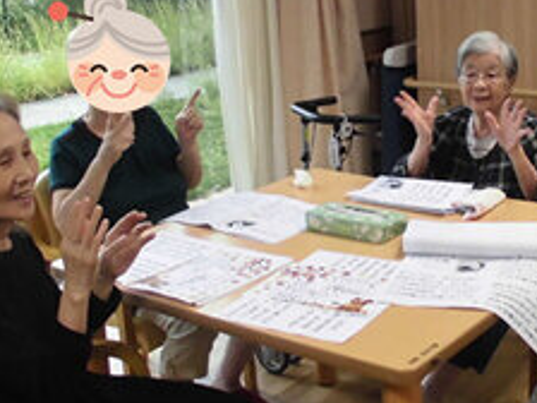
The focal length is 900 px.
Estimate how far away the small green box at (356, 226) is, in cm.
221.0
